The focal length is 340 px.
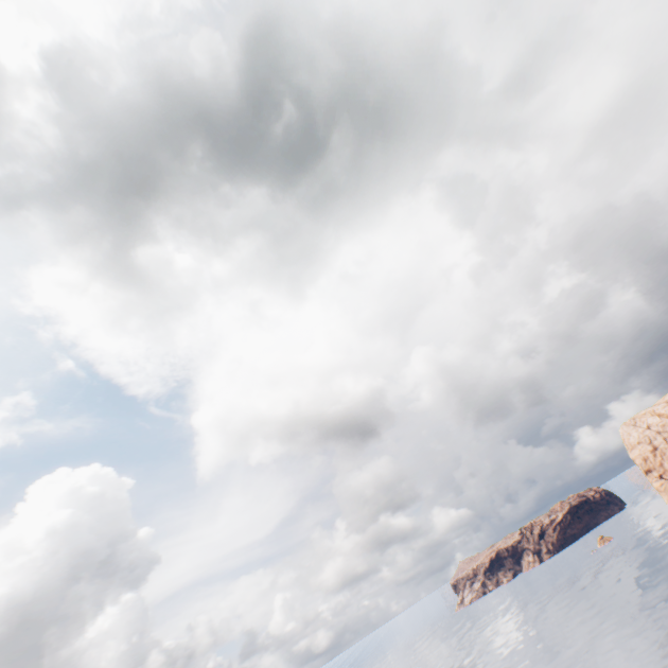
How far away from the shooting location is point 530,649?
76.4 metres

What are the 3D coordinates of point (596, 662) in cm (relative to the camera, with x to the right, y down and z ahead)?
(4282, 5313, 5583)

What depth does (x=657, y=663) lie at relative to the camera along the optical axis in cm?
4661

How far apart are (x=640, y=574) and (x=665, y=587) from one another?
16266mm

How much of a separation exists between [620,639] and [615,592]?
26.1 metres

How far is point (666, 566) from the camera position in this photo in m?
73.9

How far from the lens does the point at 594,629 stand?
67.1 meters

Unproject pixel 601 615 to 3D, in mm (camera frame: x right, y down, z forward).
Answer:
(55378, 57731, 70699)

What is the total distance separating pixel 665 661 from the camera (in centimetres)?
4610

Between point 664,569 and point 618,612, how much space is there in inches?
631

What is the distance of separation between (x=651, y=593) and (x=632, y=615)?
7782 millimetres

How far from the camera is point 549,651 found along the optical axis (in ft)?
228

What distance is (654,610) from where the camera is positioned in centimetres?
6003

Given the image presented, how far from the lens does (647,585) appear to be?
70689 mm

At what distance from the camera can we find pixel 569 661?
61336 mm

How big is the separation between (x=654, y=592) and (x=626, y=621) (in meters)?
10.00

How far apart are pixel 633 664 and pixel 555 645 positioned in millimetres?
26950

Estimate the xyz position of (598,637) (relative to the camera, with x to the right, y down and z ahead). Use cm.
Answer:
(4864, 5540, 6287)
